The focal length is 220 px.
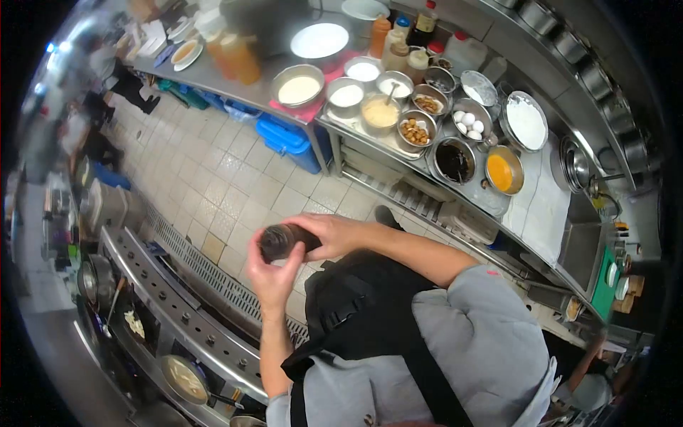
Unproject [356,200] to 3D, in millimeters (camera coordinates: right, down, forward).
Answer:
(95, -84, 1585)

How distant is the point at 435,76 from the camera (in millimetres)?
671

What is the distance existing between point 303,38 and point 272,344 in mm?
856

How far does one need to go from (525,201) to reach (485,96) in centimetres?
43.8

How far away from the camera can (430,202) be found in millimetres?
1393

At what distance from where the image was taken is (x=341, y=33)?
565mm

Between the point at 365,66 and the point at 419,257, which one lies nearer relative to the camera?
the point at 419,257

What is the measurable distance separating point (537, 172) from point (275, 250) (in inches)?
39.97

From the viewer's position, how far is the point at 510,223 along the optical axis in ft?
2.067

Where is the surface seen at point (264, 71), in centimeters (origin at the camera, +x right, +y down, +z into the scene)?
(-30.4, -54.5, 67.8)

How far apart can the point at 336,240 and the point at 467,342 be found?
0.285 metres

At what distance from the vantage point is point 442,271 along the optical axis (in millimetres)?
356

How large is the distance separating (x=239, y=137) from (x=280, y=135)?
101.5cm

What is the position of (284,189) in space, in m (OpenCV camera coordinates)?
(-0.434, -0.168, 1.579)

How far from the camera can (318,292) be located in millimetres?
409

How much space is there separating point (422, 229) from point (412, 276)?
128.6 centimetres

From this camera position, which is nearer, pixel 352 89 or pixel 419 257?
pixel 419 257

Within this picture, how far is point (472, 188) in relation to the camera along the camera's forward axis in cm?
64.2

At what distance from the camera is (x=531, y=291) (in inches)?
55.10

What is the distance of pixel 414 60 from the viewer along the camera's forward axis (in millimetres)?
522
